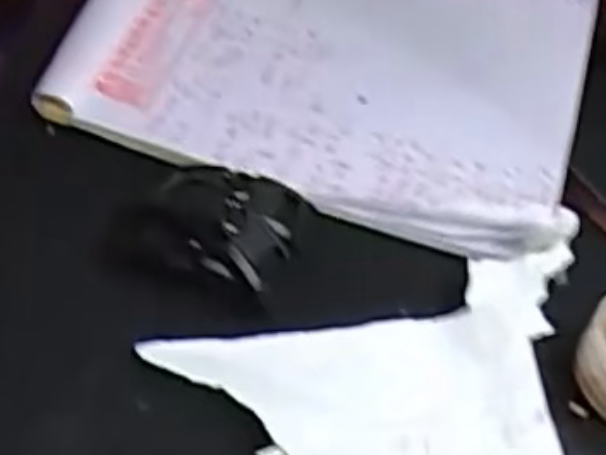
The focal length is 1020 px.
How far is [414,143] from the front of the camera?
0.429 meters

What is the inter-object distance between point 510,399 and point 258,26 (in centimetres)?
20.7

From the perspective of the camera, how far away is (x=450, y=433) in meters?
0.348

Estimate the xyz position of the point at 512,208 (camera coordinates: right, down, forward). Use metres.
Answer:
(0.084, -0.008, 0.405)

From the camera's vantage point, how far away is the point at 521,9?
0.447m

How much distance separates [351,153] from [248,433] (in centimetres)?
13.8

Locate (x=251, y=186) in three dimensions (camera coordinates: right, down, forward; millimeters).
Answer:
(-20, -16, 395)

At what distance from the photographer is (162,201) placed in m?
0.377

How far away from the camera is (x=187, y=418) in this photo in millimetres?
339

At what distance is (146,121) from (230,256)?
0.276ft

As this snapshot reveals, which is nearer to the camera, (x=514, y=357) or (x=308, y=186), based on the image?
(x=514, y=357)

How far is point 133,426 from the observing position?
0.335 m

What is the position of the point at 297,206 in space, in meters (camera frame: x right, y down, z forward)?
(-0.002, -0.008, 0.397)

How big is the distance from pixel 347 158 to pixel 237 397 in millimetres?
123

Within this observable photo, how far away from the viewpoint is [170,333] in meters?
0.353

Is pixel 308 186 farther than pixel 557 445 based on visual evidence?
Yes

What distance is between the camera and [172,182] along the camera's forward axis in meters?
0.388

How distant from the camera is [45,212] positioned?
39.5cm

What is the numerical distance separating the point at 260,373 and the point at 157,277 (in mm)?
54

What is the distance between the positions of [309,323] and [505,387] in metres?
0.073

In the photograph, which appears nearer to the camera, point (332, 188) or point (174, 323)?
point (174, 323)
